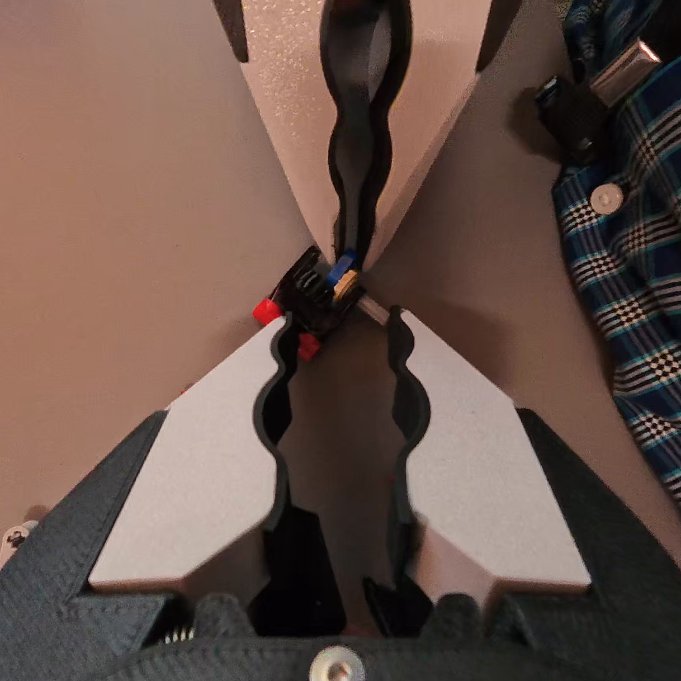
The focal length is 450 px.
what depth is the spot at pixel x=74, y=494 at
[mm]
73 millimeters
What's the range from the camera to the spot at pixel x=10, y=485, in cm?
13.7 centimeters
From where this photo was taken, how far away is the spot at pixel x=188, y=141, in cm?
16.6 centimeters
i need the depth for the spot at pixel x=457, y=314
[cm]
16.4 centimeters
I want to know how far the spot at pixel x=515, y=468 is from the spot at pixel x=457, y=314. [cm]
9.2 centimeters
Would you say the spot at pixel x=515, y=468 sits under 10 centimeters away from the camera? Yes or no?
yes
